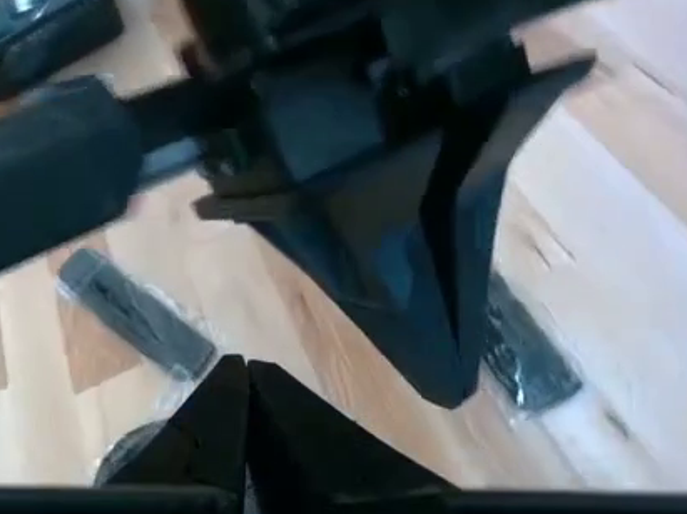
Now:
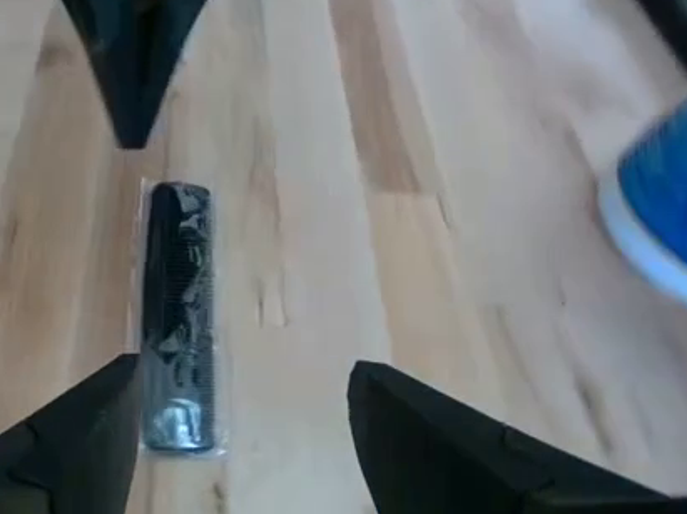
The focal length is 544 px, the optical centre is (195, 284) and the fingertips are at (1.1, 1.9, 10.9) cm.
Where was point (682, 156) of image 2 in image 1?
out of view
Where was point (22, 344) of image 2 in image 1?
[373, 377]
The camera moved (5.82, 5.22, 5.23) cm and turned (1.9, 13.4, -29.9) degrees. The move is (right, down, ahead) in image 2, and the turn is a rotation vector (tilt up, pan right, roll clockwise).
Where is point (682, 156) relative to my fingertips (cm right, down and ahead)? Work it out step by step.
Same point in image 1: out of view, so can't triangulate
Depth ≈ 22.9 cm
Right of the camera ≈ 20.8 cm
Down from the camera ≈ -5.5 cm
From the fingertips = (right, down, depth) - fingertips = (20.8, -5.5, 22.9) - (1.1, 1.9, 10.9) = (19.7, -7.4, 12.0) cm
Would closing now pinch that exact spot? no
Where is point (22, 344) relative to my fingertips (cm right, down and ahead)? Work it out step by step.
Same point in image 1: (373, 377)
Lens distortion: small
With the camera's turn undone = (373, 377) rotated by (-1.9, -13.4, 29.9) degrees = (175, 434)
Shift in x = 175 - 22 = 153 px
Pixels from centre = 175 - 195 = -20 px
Depth = (focal length * move right - pixels from centre * move ahead) / shift = (544 * 5.82 - (-20) * 5.23) / 153 = (3166.08 - (-104.6)) / 153 = 3270.68 / 153 = 21.4 cm
Right of the camera = (x - centre x) * depth / focal length = (22 - 195) * 21.4 / 544 = -6.8 cm
Down from the camera = (y - centre y) * depth / focal length = (344 - 284) * 21.4 / 544 = 2.4 cm
From the fingertips = (right, down, depth) - fingertips = (-6.8, 2.4, 21.4) - (1.1, 1.9, 10.9) = (-7.9, 0.5, 10.5) cm
Would closing now pinch that exact spot? no
